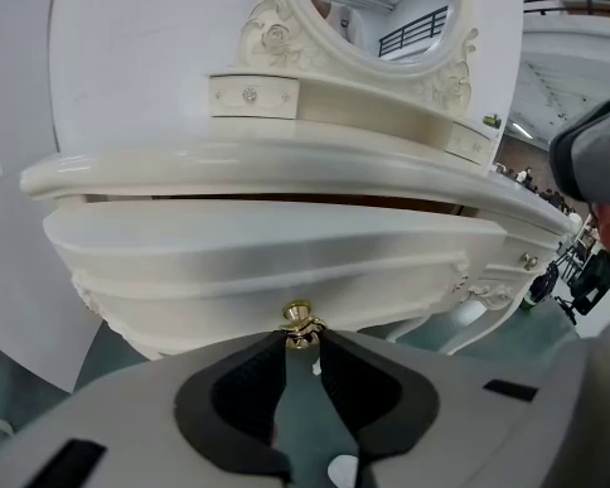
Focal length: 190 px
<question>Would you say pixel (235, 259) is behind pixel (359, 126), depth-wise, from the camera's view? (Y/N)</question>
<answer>N</answer>
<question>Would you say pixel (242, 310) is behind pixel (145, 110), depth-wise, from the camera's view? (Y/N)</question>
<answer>N</answer>
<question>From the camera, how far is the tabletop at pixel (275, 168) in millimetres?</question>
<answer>~100 mm</answer>
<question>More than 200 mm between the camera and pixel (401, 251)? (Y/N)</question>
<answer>N</answer>
